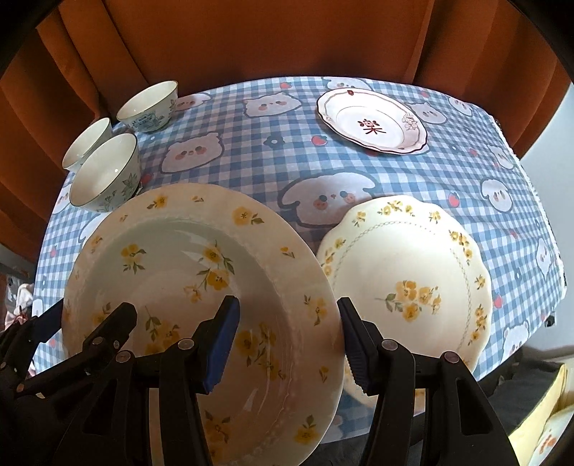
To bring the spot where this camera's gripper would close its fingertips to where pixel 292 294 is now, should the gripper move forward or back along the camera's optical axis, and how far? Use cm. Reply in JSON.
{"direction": "back", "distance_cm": 2.6}

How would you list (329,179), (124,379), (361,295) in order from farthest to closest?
(329,179) > (361,295) > (124,379)

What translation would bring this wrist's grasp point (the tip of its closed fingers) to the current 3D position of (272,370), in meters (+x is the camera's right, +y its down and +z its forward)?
(-0.008, 0.029, -0.026)

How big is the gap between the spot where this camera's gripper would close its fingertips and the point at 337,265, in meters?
0.083

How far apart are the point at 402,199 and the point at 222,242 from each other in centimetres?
18.7

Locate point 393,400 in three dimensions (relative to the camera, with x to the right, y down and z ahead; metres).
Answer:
(0.032, 0.046, 0.047)

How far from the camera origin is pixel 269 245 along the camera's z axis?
11.3 cm

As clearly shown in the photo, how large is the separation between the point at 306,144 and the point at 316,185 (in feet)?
0.254

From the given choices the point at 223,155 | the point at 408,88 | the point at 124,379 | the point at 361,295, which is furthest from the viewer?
the point at 408,88

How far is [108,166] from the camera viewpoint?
23.8cm

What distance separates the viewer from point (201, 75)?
33.7 cm

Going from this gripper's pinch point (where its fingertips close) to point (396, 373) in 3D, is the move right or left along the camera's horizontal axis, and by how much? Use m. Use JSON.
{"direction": "right", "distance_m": 0.036}

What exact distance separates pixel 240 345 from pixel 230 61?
48.4 centimetres

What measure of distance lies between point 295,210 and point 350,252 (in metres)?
0.080

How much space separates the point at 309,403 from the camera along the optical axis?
82 millimetres

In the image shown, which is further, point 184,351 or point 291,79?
point 291,79

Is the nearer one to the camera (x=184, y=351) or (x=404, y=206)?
(x=184, y=351)

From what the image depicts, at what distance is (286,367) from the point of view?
95mm

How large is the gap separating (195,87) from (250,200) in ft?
1.439

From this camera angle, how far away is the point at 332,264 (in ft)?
0.631

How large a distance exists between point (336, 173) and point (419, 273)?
15.7cm

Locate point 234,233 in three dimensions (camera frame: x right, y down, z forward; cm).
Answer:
(-2.7, -0.7, 11.6)

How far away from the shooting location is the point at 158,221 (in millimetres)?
123

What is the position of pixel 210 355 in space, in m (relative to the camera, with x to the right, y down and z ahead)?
(-0.028, 0.041, 0.071)

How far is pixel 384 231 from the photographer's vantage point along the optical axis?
214mm

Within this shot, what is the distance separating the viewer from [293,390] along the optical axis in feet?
0.283

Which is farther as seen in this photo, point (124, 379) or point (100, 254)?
point (100, 254)
